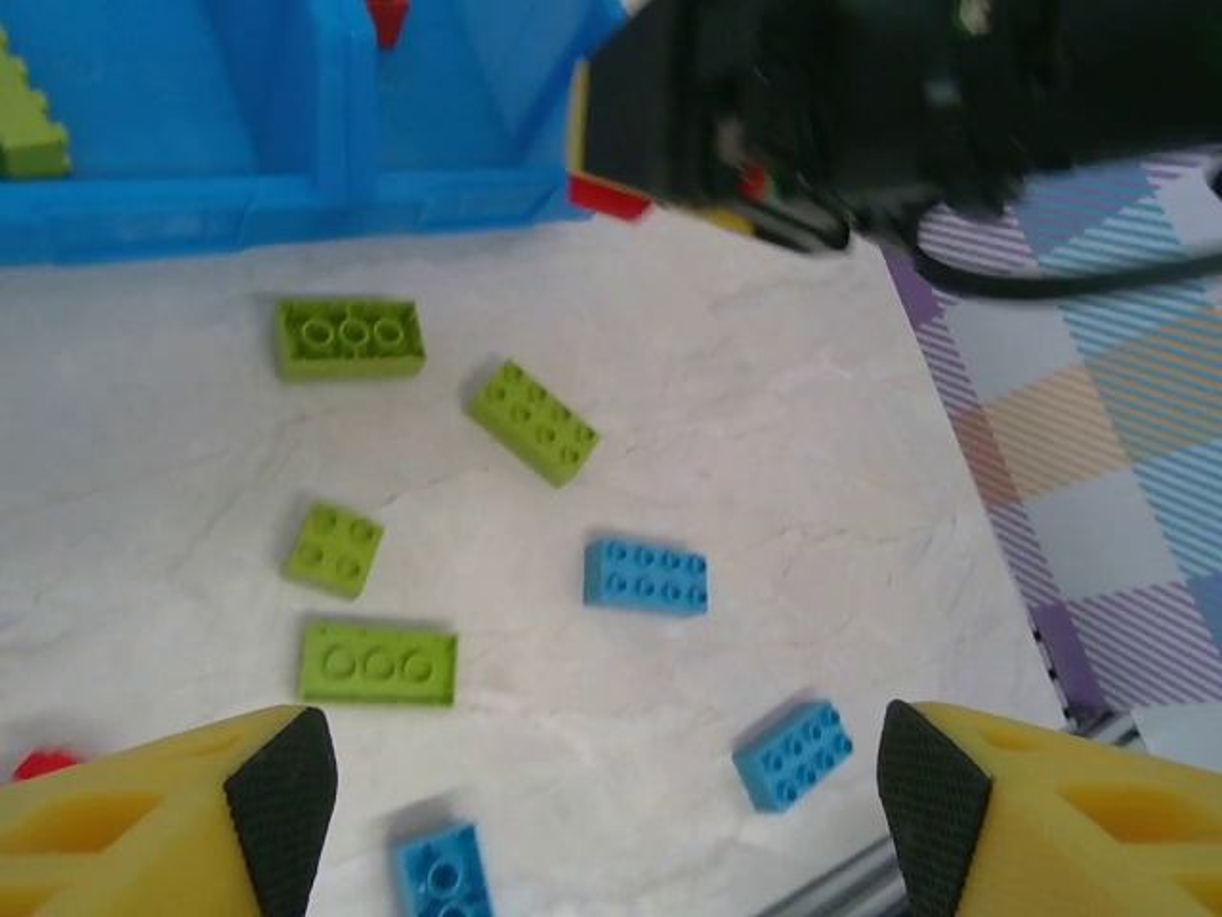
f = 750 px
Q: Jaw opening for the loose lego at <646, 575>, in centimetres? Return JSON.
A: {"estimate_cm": 3.4}
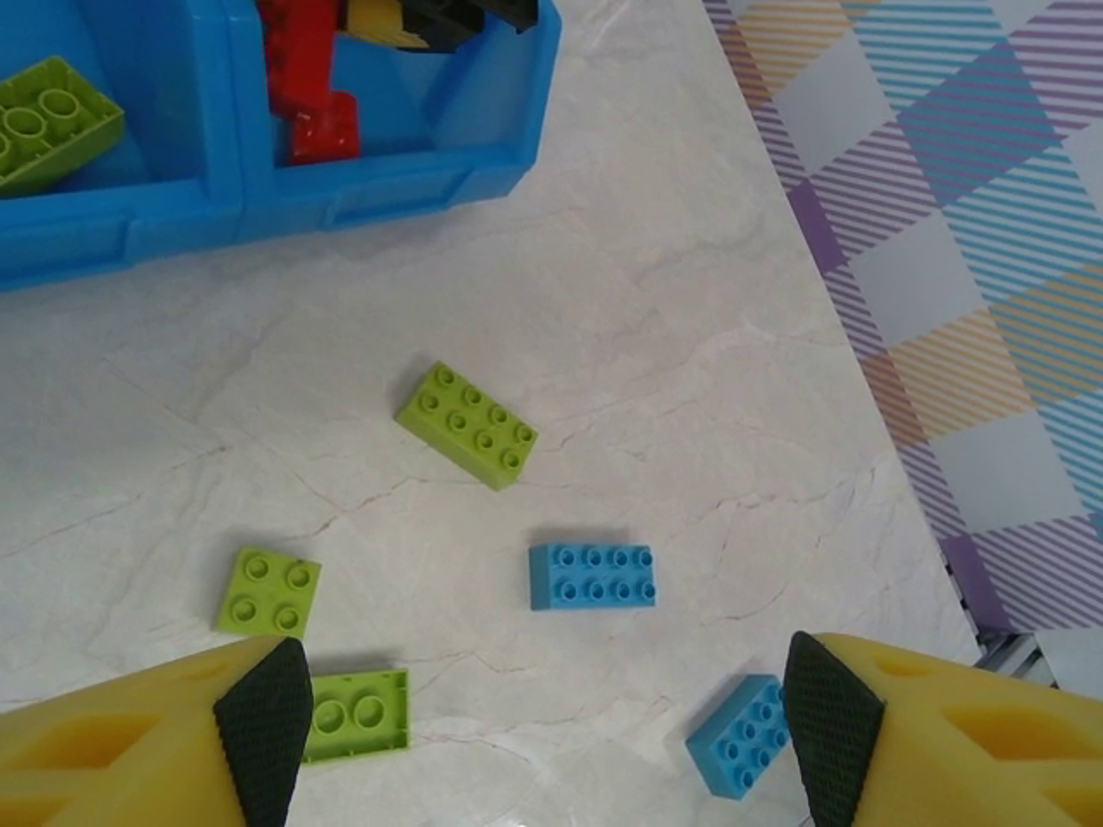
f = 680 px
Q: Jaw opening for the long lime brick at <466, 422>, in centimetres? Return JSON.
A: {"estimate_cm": 3.5}
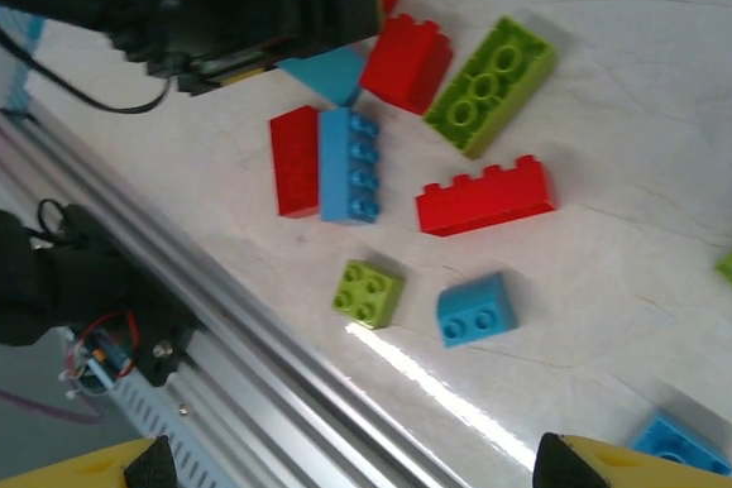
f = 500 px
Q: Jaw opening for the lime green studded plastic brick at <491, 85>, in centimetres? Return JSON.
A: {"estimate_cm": 3.7}
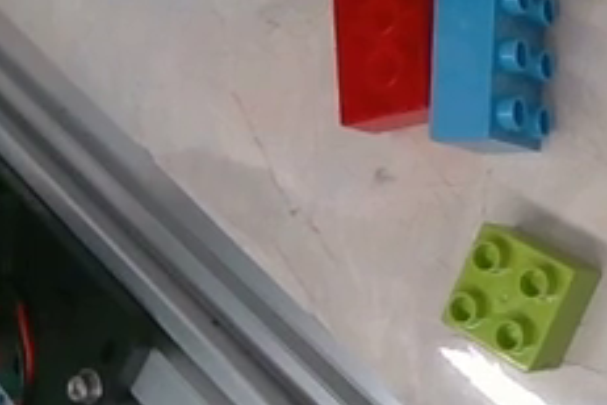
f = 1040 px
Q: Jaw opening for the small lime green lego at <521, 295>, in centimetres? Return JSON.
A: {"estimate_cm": 3.4}
